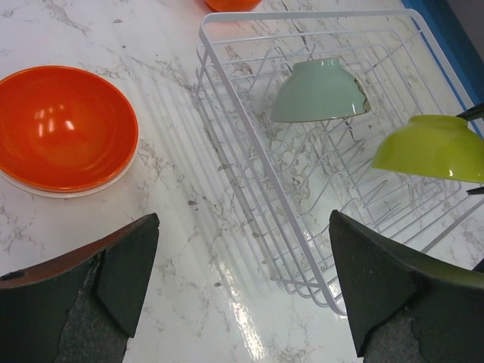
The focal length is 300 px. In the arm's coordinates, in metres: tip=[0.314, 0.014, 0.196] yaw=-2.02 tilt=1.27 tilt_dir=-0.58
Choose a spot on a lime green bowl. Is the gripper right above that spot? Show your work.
Lime green bowl: pixel (435, 147)
Where the gripper would land: (178, 259)
Offset right in the image ≈ 0.197 m
Offset up in the image ≈ 0.089 m
Image right, in the arm's axes = (cos(yaw), sin(yaw)) = (cos(-2.02), sin(-2.02)) = (-0.434, -0.901)
Image up, in the arm's axes = (-sin(yaw), cos(yaw)) = (0.901, -0.434)
Move = offset right × image right + offset up × image up = 0.197 × (-0.434, -0.901) + 0.089 × (0.901, -0.434) = (-0.005, -0.216) m
Goal = tip + move = (0.314, 0.014) + (-0.005, -0.216) = (0.309, -0.202) m
Distance to move = √((-0.005)² + (-0.216)²) = 0.216 m
Lined up (within 0.02 m)? 0.216 ≥ 0.02, so no
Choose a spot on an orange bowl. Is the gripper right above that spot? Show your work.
Orange bowl: pixel (69, 125)
Where the gripper would land: (178, 259)
Offset right in the image ≈ -0.116 m
Offset up in the image ≈ 0.110 m
Image right, in the arm's axes = (cos(yaw), sin(yaw)) = (cos(-2.02), sin(-2.02)) = (-0.434, -0.901)
Image up, in the arm's axes = (-sin(yaw), cos(yaw)) = (0.901, -0.434)
Move = offset right × image right + offset up × image up = -0.116 × (-0.434, -0.901) + 0.110 × (0.901, -0.434) = (0.149, 0.057) m
Goal = tip + move = (0.314, 0.014) + (0.149, 0.057) = (0.463, 0.071) m
Distance to move = √(0.149² + 0.057²) = 0.160 m
Lined up (within 0.02 m)? 0.160 ≥ 0.02, so no
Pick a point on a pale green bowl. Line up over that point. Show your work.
Pale green bowl: pixel (320, 91)
Where the gripper would land: (178, 259)
Offset right in the image ≈ 0.121 m
Offset up in the image ≈ 0.171 m
Image right, in the arm's axes = (cos(yaw), sin(yaw)) = (cos(-2.02), sin(-2.02)) = (-0.434, -0.901)
Image up, in the arm's axes = (-sin(yaw), cos(yaw)) = (0.901, -0.434)
Move = offset right × image right + offset up × image up = 0.121 × (-0.434, -0.901) + 0.171 × (0.901, -0.434) = (0.102, -0.183) m
Goal = tip + move = (0.314, 0.014) + (0.102, -0.183) = (0.416, -0.169) m
Distance to move = √(0.102² + (-0.183)²) = 0.210 m
Lined up before the move (within 0.02 m)? 0.210 ≥ 0.02, so no
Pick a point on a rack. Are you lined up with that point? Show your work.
Rack: pixel (293, 173)
Where the gripper would land: (178, 259)
Offset right in the image ≈ 0.149 m
Offset up in the image ≈ 0.123 m
Image right, in the arm's axes = (cos(yaw), sin(yaw)) = (cos(-2.02), sin(-2.02)) = (-0.434, -0.901)
Image up, in the arm's axes = (-sin(yaw), cos(yaw)) = (0.901, -0.434)
Move = offset right × image right + offset up × image up = 0.149 × (-0.434, -0.901) + 0.123 × (0.901, -0.434) = (0.046, -0.188) m
Goal = tip + move = (0.314, 0.014) + (0.046, -0.188) = (0.360, -0.174) m
Distance to move = √(0.046² + (-0.188)²) = 0.194 m
Lined up (within 0.02 m)? 0.194 ≥ 0.02, so no
